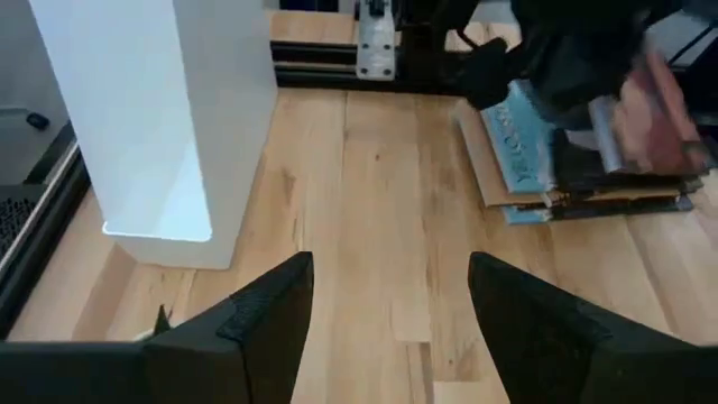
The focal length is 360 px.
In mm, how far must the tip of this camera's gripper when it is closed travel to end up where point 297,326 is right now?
36

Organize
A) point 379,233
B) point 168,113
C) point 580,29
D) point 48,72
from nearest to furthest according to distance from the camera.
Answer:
point 580,29 → point 168,113 → point 379,233 → point 48,72

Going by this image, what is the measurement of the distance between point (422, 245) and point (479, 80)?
16.3 centimetres

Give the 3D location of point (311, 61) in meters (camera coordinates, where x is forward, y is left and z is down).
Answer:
(0.507, 0.071, -0.202)

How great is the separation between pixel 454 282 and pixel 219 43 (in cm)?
29.3

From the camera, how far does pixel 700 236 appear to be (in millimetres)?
386

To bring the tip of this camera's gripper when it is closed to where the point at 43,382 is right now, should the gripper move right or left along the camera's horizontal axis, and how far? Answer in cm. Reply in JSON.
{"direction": "left", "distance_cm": 4.1}

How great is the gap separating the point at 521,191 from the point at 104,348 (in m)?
0.377

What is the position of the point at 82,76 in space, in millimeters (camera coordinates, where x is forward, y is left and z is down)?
(239, 186, -86)

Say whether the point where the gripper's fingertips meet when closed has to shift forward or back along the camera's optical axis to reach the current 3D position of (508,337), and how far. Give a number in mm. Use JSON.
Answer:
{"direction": "back", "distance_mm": 26}

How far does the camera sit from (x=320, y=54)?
50.4 centimetres

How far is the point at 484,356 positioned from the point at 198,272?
0.887 ft

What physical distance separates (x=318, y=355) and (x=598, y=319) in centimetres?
27.5

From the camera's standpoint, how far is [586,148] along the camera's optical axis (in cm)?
38.9

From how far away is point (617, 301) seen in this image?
34.2 centimetres

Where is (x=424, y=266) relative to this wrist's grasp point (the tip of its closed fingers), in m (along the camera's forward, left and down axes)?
(0.245, -0.051, 0.040)

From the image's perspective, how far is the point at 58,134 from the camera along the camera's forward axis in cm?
150.2

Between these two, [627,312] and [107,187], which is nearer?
[107,187]

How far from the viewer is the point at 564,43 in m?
0.234

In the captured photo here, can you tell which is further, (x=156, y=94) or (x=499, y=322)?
(x=156, y=94)

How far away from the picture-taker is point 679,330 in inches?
12.99

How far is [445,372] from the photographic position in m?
0.303

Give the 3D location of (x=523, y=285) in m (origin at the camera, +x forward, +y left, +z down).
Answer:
(0.081, -0.036, 0.018)

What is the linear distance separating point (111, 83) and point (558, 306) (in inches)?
11.30

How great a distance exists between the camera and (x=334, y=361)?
11.96 inches

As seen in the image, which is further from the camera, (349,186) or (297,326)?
(349,186)

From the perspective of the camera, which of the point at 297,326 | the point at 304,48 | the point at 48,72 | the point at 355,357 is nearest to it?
the point at 297,326
